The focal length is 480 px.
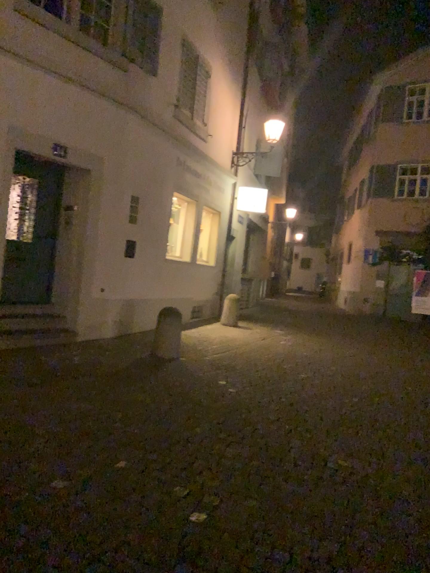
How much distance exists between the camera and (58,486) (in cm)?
285

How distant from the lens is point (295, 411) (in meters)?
4.94

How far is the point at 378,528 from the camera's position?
2922mm

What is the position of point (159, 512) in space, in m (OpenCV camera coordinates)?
(-0.32, 1.33, 2.75)

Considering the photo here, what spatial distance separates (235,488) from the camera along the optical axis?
10.4 feet

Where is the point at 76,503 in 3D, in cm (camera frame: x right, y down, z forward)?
(-78, 126, 271)

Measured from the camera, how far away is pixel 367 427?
4742 mm

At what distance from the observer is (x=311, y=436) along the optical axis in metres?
4.33

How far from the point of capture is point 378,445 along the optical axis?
14.1 ft

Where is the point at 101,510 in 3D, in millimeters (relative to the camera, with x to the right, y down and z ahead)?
(-633, 1284, 2676)

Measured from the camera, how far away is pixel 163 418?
4.22 meters

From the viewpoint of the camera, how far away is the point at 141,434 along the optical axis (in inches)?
150

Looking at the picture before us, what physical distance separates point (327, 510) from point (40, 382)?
115 inches

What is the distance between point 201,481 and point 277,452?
0.91 metres
